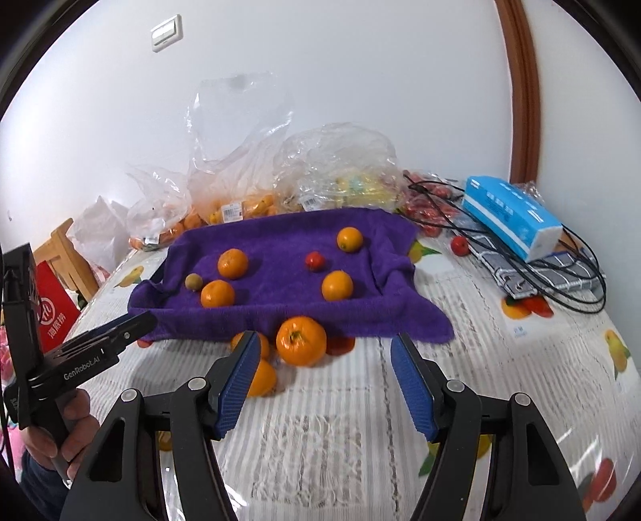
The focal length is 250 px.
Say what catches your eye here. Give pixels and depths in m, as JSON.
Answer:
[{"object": "brownish kiwi-like fruit", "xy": [193, 281], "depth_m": 0.297}, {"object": "blue tissue pack", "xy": [509, 217], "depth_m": 0.259}, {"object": "fruit-print tablecloth", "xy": [341, 441], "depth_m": 0.150}, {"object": "purple towel", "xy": [277, 309], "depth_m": 0.216}, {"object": "small red fruit", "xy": [315, 261], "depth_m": 0.296}]

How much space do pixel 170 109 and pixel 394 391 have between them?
683 millimetres

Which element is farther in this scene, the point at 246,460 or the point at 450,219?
the point at 450,219

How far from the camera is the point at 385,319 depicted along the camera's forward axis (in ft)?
0.699

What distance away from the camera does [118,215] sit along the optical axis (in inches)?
20.24

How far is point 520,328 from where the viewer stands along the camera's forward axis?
0.623ft

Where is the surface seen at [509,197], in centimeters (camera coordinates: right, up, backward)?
(25.9, 10.6, -26.5)

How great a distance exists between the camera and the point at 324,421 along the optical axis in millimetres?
165

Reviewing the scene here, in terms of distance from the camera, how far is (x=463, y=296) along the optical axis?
0.242 meters

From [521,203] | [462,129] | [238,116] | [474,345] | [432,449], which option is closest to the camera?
[432,449]

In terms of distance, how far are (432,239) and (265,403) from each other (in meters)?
0.307

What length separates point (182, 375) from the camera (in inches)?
8.13

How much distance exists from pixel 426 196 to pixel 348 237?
0.538 feet

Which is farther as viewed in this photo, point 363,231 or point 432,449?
point 363,231

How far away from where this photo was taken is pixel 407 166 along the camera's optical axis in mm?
488

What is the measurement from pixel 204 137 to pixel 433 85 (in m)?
0.453

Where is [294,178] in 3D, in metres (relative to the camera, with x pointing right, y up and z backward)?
(-0.050, 0.150, -0.372)

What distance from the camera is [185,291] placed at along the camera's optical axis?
0.309 meters
